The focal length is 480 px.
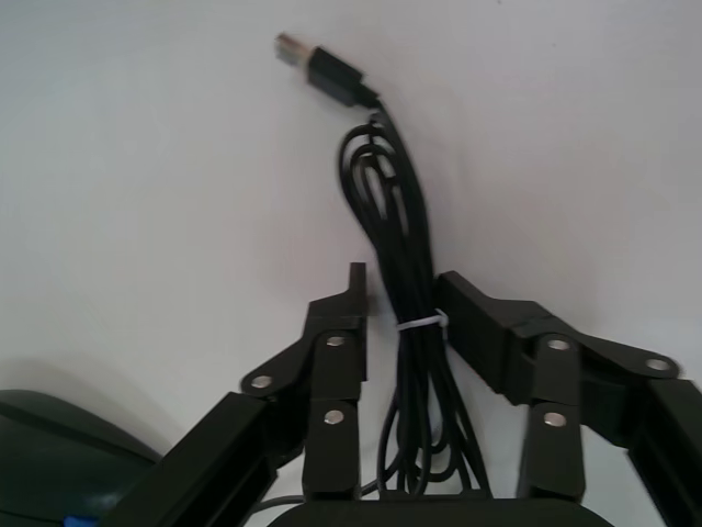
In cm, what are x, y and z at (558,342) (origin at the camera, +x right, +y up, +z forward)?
(5.0, -1.9, 11.3)

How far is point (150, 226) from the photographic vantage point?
201mm

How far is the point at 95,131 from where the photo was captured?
0.204m

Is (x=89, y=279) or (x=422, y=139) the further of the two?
(x=89, y=279)

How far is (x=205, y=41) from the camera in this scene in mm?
185

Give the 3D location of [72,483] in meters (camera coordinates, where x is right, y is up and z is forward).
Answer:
(-0.111, -0.088, 0.193)

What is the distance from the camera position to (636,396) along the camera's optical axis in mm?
104

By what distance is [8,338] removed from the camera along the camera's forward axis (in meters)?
0.231

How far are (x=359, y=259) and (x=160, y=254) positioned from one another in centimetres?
8.5

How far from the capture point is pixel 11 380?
23.2 cm

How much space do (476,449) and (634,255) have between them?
8.3 cm

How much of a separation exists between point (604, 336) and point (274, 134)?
0.136 metres

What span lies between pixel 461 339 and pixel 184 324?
0.115 metres

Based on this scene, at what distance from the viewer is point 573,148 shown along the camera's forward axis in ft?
0.496

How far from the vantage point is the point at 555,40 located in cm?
15.0

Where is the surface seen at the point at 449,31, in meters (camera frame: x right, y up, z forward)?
(0.033, 0.078, 0.159)

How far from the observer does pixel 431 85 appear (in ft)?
0.533

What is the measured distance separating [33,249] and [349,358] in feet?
0.596

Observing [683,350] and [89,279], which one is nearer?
[683,350]

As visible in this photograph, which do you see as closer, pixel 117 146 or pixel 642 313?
pixel 642 313

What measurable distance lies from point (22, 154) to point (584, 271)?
0.237 meters
